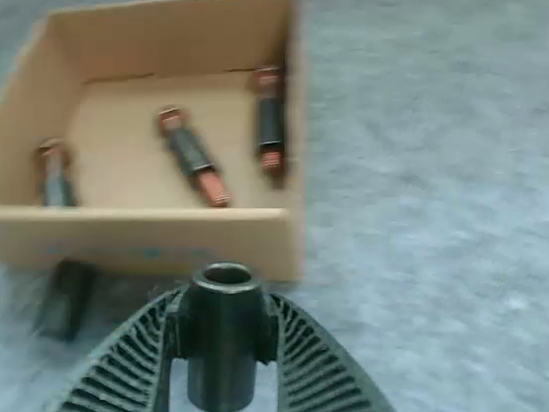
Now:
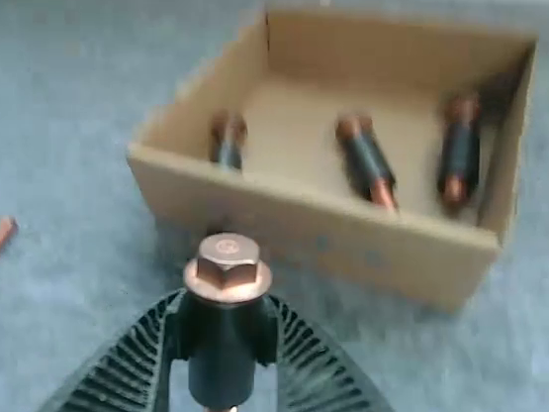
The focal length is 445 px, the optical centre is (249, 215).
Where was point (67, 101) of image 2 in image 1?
out of view
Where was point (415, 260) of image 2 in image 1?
[234, 242]
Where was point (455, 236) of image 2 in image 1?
[250, 216]
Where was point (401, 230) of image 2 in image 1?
[208, 223]
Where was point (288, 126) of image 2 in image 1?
[117, 135]
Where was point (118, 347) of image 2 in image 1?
on the gripper
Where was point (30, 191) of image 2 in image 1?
out of view
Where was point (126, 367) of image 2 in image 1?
on the gripper
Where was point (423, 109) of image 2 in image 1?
[236, 86]
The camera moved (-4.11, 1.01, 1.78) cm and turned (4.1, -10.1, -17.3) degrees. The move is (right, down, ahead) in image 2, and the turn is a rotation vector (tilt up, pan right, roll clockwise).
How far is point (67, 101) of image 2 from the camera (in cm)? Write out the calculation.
In image 1: out of view, so can't triangulate
Estimated depth: about 31.6 cm
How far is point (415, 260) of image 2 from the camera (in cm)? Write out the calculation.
In image 1: (234, 242)
Lens distortion: small
Without the rotation = (234, 242) rotated by (-4.1, 10.1, 17.3) degrees = (300, 280)
Shift in x = 300 - 415 = -115 px
Pixels from centre = 300 - 249 = 51 px
Depth = (focal length * move right - pixels from centre * move ahead) / shift = (445 * (-4.11) - 51 * 1.78) / (-115) = (-1828.95 - 90.78) / (-115) = -1919.73 / (-115) = 16.7 cm
